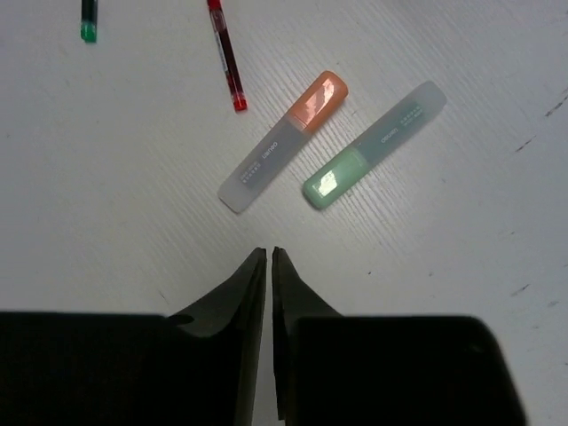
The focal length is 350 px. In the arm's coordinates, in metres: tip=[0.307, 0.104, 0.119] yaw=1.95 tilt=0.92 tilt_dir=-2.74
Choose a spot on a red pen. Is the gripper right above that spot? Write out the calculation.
Red pen: pixel (217, 18)
Going straight down, the gripper lands at: (281, 245)
Error right in the picture ≈ -0.046 m
Error up in the picture ≈ 0.167 m
Picture right, in the arm's axes = (cos(yaw), sin(yaw)) = (cos(1.95), sin(1.95)) = (-0.370, 0.929)
Picture up, in the arm's axes = (-sin(yaw), cos(yaw)) = (-0.929, -0.370)
Move = error right × picture right + error up × picture up = -0.046 × (-0.370, 0.929) + 0.167 × (-0.929, -0.370) = (-0.138, -0.105) m
New position = tip + move = (0.307, 0.104) + (-0.138, -0.105) = (0.169, -0.001) m
Distance to move = √((-0.138)² + (-0.105)²) = 0.173 m
Lined up (within 0.02 m)? 0.173 ≥ 0.02, so no
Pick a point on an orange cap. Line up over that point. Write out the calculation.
Orange cap: pixel (326, 93)
Going straight down, the gripper lands at: (281, 245)
Error right in the picture ≈ 0.031 m
Error up in the picture ≈ 0.106 m
Picture right, in the arm's axes = (cos(yaw), sin(yaw)) = (cos(1.95), sin(1.95)) = (-0.370, 0.929)
Picture up, in the arm's axes = (-sin(yaw), cos(yaw)) = (-0.929, -0.370)
Move = error right × picture right + error up × picture up = 0.031 × (-0.370, 0.929) + 0.106 × (-0.929, -0.370) = (-0.110, -0.010) m
New position = tip + move = (0.307, 0.104) + (-0.110, -0.010) = (0.197, 0.094) m
Distance to move = √((-0.110)² + (-0.010)²) = 0.110 m
Lined up before moving (within 0.02 m)? 0.110 ≥ 0.02, so no
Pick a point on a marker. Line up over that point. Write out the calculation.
Marker: pixel (395, 128)
Going straight down, the gripper lands at: (281, 245)
Error right in the picture ≈ 0.081 m
Error up in the picture ≈ 0.084 m
Picture right, in the arm's axes = (cos(yaw), sin(yaw)) = (cos(1.95), sin(1.95)) = (-0.370, 0.929)
Picture up, in the arm's axes = (-sin(yaw), cos(yaw)) = (-0.929, -0.370)
Move = error right × picture right + error up × picture up = 0.081 × (-0.370, 0.929) + 0.084 × (-0.929, -0.370) = (-0.108, 0.044) m
New position = tip + move = (0.307, 0.104) + (-0.108, 0.044) = (0.199, 0.148) m
Distance to move = √((-0.108)² + 0.044²) = 0.117 m
Lined up before moving (within 0.02 m)? 0.117 ≥ 0.02, so no
